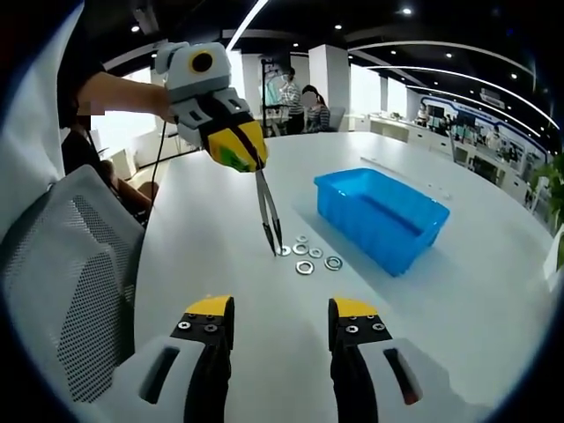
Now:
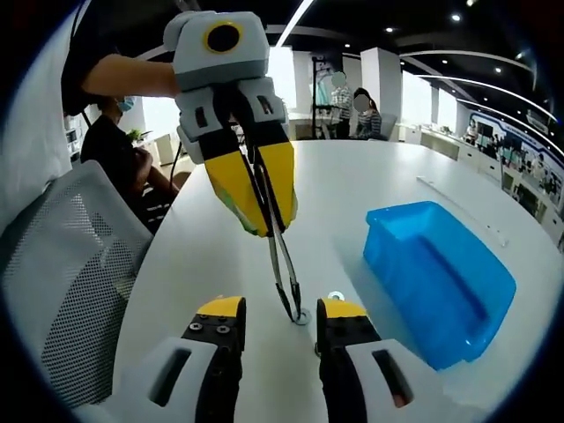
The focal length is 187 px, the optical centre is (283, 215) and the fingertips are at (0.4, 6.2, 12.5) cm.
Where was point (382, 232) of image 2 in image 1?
[327, 189]
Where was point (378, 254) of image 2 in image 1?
[327, 205]
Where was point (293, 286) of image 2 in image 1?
[275, 222]
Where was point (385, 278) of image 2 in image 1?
[335, 220]
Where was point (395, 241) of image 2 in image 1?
[338, 194]
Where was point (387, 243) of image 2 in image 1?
[333, 196]
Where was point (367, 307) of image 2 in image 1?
[326, 240]
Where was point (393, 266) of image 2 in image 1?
[340, 211]
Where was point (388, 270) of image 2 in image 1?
[336, 214]
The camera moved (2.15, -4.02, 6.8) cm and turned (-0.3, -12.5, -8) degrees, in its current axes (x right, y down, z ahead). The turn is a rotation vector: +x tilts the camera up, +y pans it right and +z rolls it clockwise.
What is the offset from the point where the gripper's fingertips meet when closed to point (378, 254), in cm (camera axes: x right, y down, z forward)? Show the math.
Same point in image 1: (327, 205)
Lens distortion: too large to triangulate
Depth by eye ≈ 15.8 cm
Right of the camera ≈ 9.0 cm
Down from the camera ≈ 3.7 cm
From the fingertips = (right, down, depth) − fingertips = (9.0, 3.7, 15.8) − (0.4, 6.2, 12.5) = (8.6, -2.5, 3.3) cm
Between the fingers? no
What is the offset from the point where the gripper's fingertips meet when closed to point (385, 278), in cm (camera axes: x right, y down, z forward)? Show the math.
Same point in image 1: (335, 220)
Lens distortion: too large to triangulate
Depth by eye ≈ 14.9 cm
Right of the camera ≈ 9.6 cm
Down from the camera ≈ 5.9 cm
From the fingertips = (right, down, depth) − fingertips = (9.6, 5.9, 14.9) − (0.4, 6.2, 12.5) = (9.2, -0.3, 2.4) cm
Between the fingers? no
